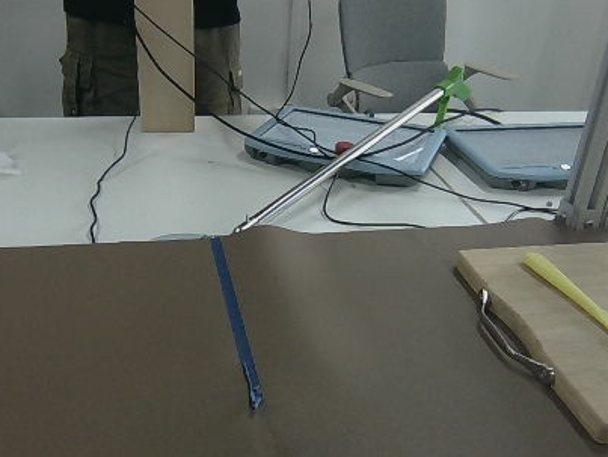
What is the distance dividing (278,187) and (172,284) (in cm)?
48.5

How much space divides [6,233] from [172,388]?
1.652 feet

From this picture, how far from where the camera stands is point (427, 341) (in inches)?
21.49

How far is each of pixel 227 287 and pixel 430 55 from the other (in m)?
1.977

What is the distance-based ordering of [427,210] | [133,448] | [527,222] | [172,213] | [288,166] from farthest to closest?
[288,166]
[427,210]
[172,213]
[527,222]
[133,448]

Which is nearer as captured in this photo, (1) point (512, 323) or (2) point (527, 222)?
(1) point (512, 323)

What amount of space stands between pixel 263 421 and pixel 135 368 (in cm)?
10.5

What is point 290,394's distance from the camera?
0.478 metres

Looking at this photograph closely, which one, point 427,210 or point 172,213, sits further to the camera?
point 427,210

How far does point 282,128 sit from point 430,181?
26.6cm

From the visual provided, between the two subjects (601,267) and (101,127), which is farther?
(101,127)

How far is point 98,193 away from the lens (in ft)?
3.280

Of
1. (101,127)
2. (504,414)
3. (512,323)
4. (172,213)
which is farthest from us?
(101,127)

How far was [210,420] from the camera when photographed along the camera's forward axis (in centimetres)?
44.9

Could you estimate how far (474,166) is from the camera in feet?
3.784

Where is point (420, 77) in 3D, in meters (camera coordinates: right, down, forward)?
(0.376, -0.488, 2.324)

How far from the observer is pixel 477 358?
1.738 ft

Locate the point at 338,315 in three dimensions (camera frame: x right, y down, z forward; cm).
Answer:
(2.8, 7.1, 56.8)

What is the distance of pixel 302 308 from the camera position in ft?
1.888

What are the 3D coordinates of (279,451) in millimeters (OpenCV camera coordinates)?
(-15, 139, 429)

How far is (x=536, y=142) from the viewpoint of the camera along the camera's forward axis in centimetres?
122.8

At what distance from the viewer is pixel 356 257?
2.158ft

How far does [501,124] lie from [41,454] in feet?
3.533
